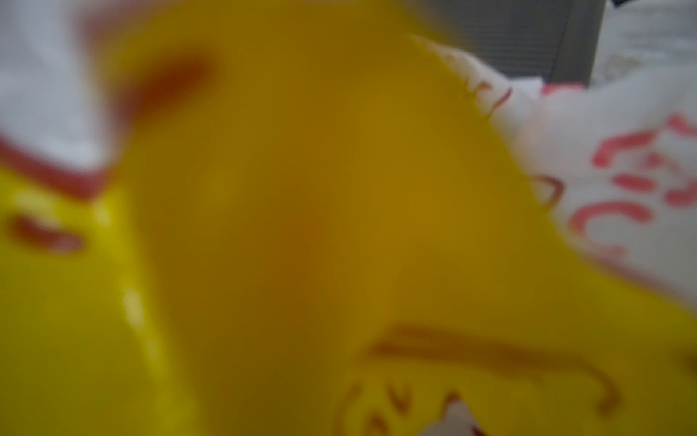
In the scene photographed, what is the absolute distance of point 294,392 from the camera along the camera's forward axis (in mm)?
107

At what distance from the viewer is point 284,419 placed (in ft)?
0.222

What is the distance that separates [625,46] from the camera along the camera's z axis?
17.7cm

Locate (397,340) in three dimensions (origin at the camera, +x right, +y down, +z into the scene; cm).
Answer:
(1.2, 2.6, 5.5)

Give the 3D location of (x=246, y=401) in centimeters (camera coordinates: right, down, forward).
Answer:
(-2.3, 4.1, 5.8)

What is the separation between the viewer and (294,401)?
0.273ft

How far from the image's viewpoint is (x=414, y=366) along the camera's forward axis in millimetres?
99

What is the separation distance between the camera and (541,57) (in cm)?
10.4

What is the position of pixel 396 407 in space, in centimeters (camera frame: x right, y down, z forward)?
(2.0, 6.8, 9.3)

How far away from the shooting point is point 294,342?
0.062 metres

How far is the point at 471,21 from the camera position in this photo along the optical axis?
0.425 feet

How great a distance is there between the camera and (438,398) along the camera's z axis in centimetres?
9.1
